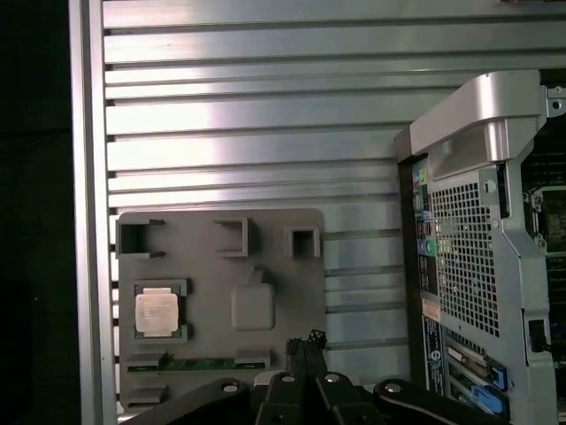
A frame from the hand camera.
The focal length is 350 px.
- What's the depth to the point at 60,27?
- 48.1 in
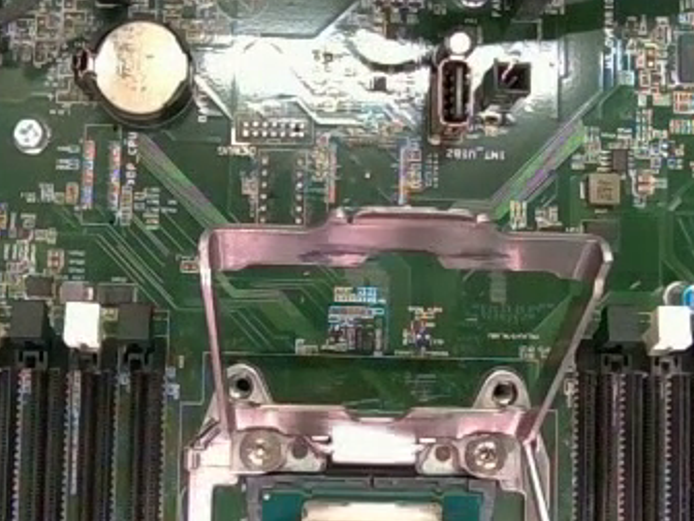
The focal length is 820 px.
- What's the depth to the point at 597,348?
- 6.8 in
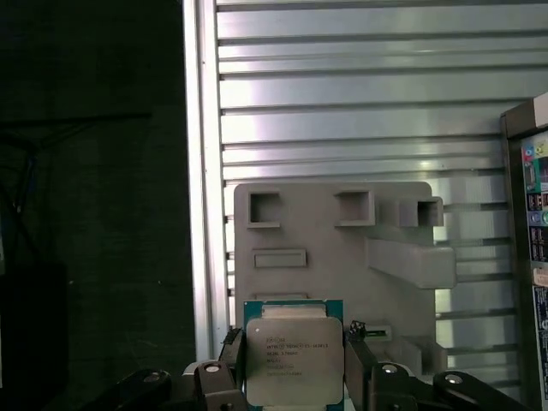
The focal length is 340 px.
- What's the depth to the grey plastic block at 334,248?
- 14.5 in
